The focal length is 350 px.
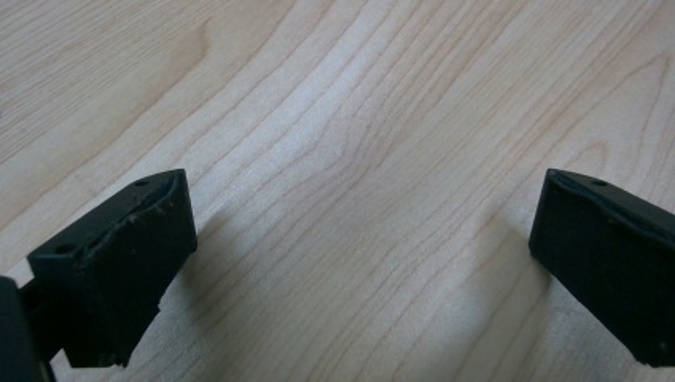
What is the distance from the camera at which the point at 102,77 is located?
11.6cm

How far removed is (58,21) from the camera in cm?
12.6

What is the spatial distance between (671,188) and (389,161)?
0.272 ft

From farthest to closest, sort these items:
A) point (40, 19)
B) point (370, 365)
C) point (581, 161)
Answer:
point (40, 19) → point (581, 161) → point (370, 365)

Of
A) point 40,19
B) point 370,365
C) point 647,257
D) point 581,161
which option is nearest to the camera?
point 647,257

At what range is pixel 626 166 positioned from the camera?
10.3 centimetres

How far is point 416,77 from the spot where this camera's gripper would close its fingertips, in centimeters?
4.8

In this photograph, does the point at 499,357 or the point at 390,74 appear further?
the point at 390,74

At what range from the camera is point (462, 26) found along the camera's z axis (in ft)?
0.41

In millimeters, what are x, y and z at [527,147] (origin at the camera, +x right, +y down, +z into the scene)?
(59, -13, 106)

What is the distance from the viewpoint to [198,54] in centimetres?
12.0

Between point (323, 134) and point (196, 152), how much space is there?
0.04 meters

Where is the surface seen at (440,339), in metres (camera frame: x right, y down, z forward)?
(0.026, 0.037, 0.085)

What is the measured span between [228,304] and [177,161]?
0.05 meters

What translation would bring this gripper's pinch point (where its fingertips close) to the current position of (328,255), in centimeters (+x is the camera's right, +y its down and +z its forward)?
(-1.3, 1.1, -1.9)

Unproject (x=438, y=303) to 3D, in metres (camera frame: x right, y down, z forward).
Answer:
(0.026, 0.029, 0.088)

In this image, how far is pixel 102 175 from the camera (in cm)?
10.2

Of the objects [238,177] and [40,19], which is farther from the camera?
[40,19]

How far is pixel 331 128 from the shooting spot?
10.8 centimetres

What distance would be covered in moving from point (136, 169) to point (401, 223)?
8.0cm

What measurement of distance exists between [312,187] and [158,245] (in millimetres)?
44

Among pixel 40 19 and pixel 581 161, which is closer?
pixel 581 161

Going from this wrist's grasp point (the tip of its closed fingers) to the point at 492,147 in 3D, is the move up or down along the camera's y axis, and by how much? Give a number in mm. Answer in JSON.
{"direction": "up", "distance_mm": 20}

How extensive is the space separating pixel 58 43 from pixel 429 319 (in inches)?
6.00

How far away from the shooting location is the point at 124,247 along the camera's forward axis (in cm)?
6.0

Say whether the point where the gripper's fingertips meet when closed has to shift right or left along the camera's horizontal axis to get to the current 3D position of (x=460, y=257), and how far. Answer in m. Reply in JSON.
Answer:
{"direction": "right", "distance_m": 0.023}

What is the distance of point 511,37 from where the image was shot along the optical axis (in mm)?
123
